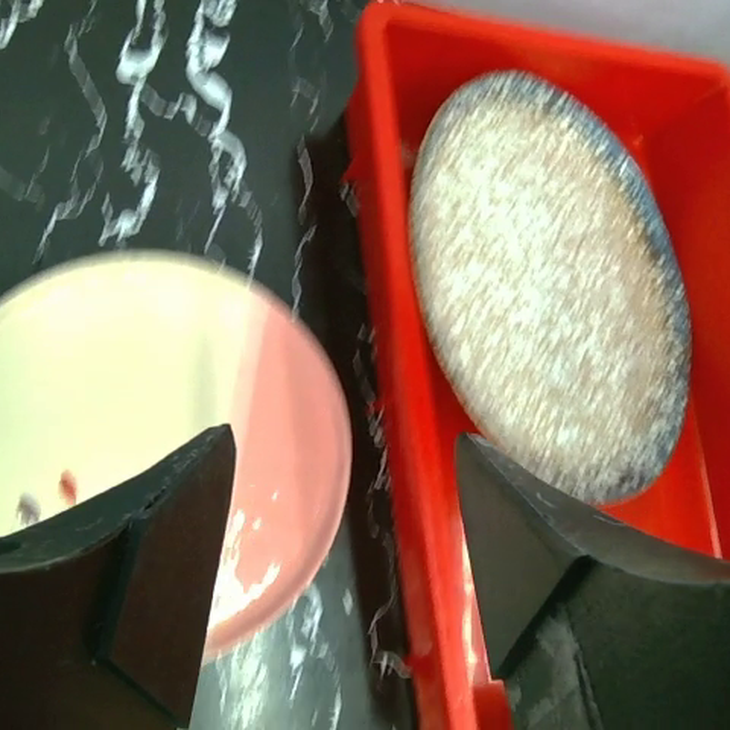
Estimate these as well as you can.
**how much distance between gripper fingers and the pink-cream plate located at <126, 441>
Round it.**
My estimate: 0.20 metres.

